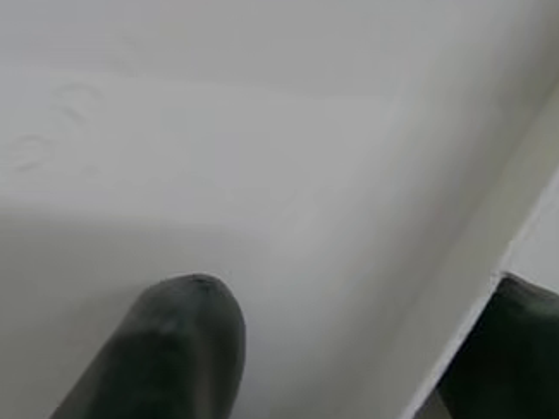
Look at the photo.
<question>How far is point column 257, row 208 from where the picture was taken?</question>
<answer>Approx. 11.9 centimetres</answer>
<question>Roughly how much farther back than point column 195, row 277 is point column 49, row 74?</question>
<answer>Approx. 2.7 centimetres</answer>
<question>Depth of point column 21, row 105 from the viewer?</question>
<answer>Approx. 12.4 centimetres</answer>
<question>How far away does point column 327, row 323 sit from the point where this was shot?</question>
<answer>Approx. 10.9 centimetres</answer>
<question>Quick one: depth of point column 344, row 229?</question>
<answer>Approx. 11.6 centimetres</answer>
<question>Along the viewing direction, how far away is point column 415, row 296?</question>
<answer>Approx. 11.2 centimetres</answer>
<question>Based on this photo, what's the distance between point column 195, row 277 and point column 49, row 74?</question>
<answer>Approx. 5.2 centimetres</answer>
